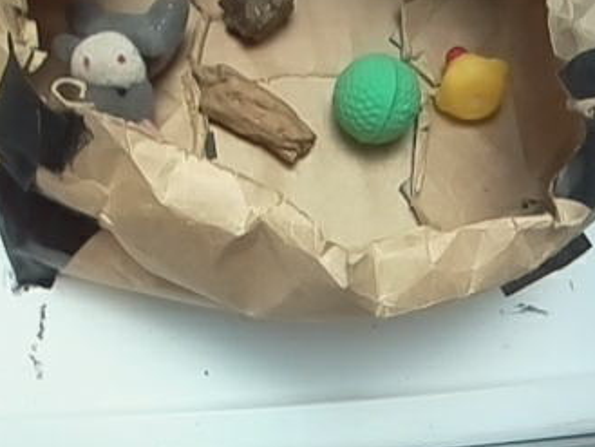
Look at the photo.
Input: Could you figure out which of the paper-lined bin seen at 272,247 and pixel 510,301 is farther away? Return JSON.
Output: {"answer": "pixel 510,301"}
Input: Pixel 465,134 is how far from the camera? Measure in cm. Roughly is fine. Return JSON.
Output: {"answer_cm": 31}
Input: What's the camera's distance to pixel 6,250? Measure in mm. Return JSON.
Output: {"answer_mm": 288}
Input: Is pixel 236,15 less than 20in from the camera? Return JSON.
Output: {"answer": true}
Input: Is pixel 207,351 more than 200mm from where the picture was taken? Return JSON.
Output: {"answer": true}
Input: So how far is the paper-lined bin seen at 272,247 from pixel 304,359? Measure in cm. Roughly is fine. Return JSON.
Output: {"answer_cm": 10}
